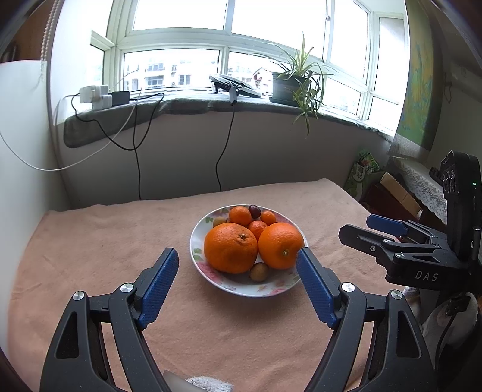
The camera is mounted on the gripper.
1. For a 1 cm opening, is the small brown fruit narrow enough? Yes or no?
no
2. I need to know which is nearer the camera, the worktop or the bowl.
bowl
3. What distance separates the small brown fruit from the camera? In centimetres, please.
22.8
